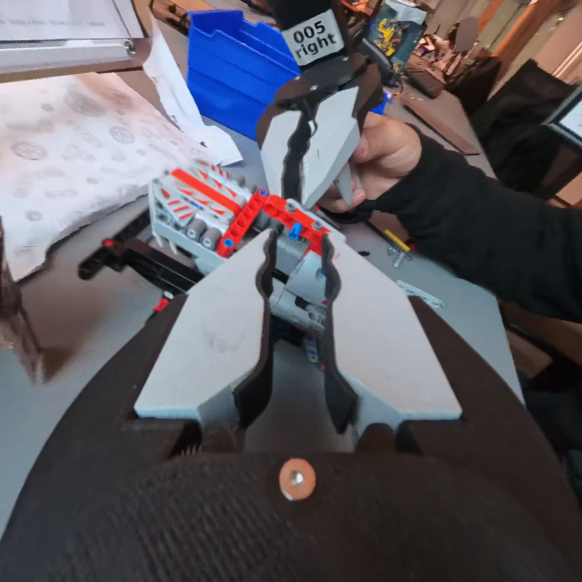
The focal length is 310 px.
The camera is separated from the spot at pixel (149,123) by 30.2 centimetres.
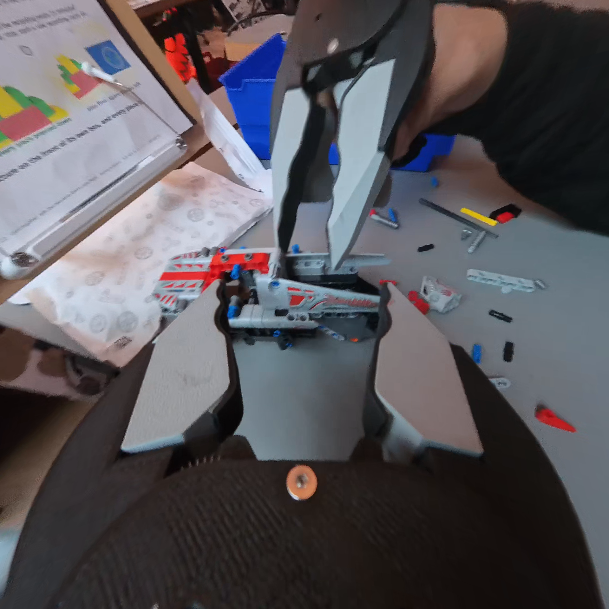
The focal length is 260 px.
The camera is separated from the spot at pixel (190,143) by 31.5 centimetres.
